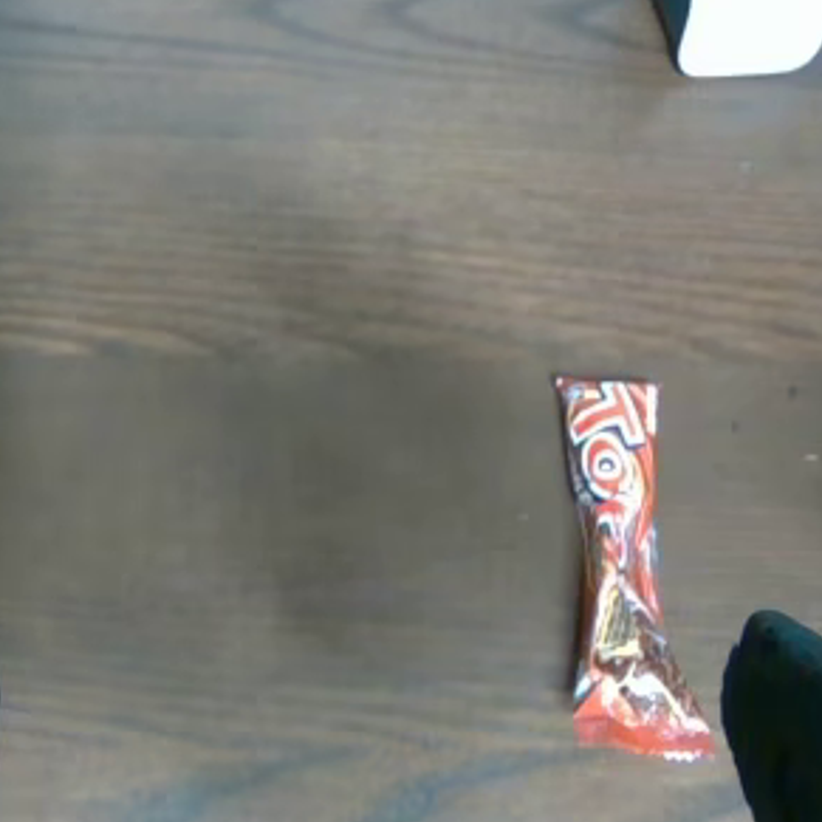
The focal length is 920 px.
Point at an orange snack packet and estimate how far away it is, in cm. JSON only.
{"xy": [639, 716], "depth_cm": 35.3}
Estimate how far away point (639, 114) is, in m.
0.544
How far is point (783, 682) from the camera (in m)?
0.083
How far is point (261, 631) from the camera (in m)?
0.398
